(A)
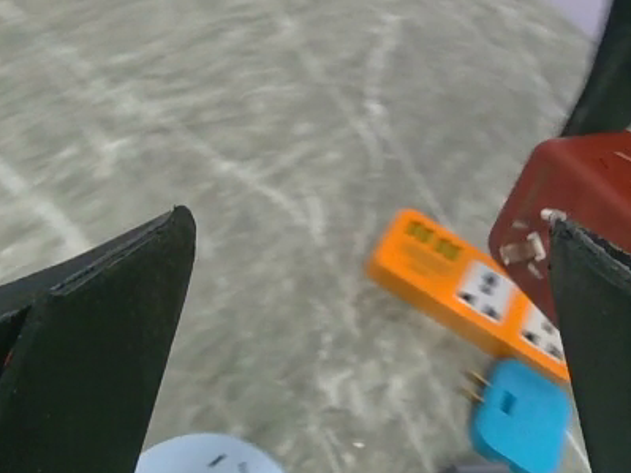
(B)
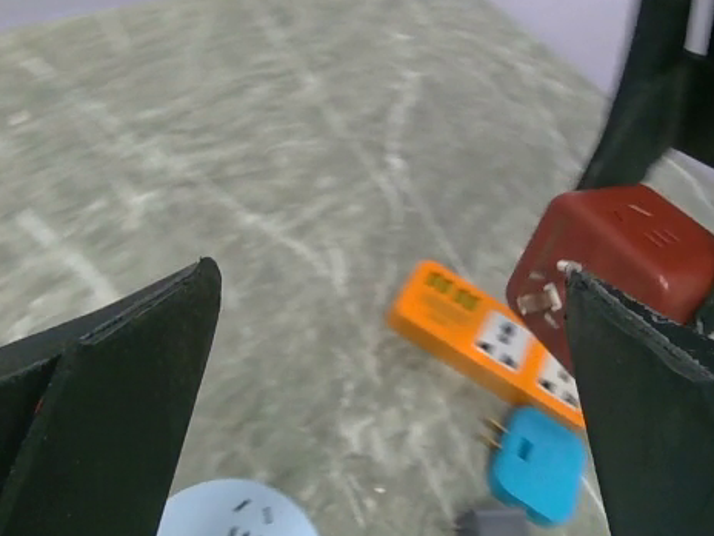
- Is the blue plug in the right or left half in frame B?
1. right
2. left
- 1
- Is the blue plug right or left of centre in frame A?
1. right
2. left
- 1
